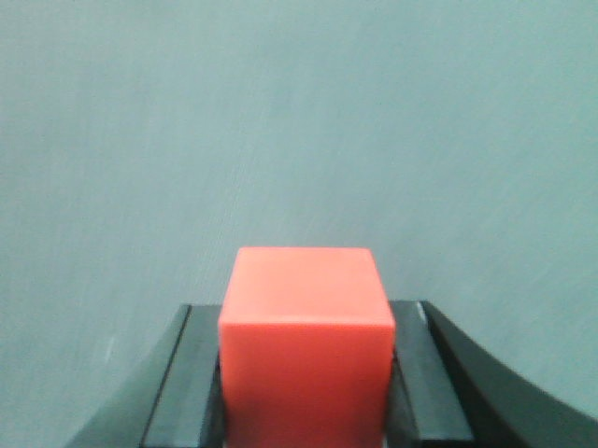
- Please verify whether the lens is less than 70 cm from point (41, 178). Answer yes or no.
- yes
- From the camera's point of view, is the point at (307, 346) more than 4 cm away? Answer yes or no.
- yes
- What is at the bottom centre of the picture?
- It is a plain block with flat faces, held between dark gripper fingers.
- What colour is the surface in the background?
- The background surface is a muted grey-green.
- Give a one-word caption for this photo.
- Gripping
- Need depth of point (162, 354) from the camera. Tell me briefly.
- Close to 9.4 cm.
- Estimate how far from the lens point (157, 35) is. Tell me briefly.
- Point (157, 35) sits about 47.0 cm away.
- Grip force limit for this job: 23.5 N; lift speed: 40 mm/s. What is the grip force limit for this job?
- The grip force limit is 23.5 N.
